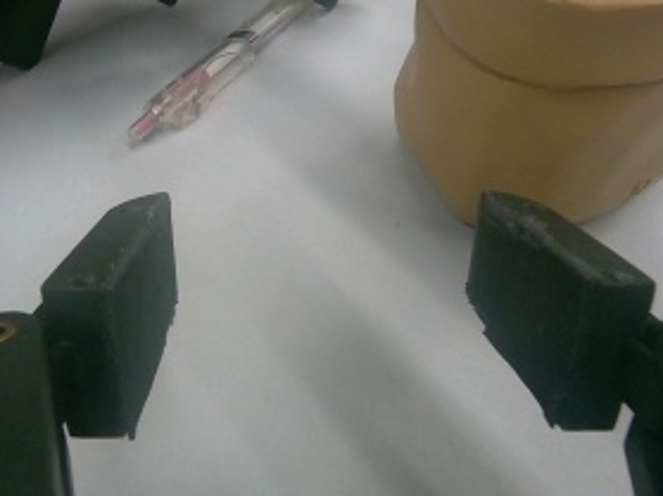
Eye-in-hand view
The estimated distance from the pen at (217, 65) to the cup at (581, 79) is 13.1 centimetres.
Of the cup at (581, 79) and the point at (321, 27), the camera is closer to the cup at (581, 79).
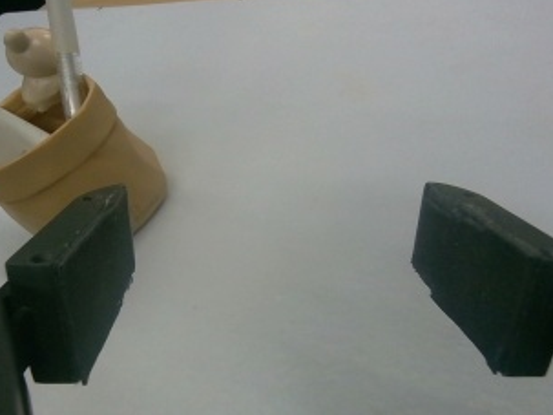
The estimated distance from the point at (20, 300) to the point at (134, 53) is 35.9 centimetres.
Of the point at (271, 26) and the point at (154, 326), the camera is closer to the point at (154, 326).
